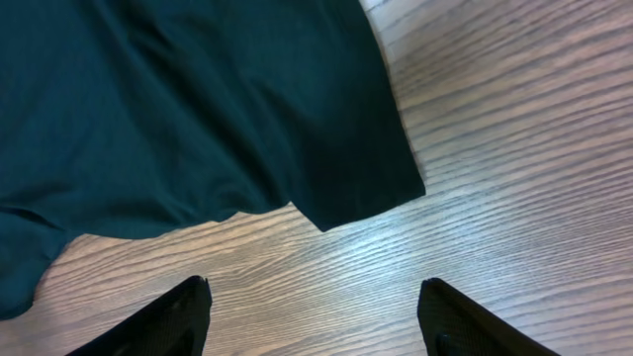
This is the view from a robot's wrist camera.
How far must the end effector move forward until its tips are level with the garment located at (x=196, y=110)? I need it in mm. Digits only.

134

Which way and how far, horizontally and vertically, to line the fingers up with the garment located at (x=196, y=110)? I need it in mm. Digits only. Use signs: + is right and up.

-77, 24

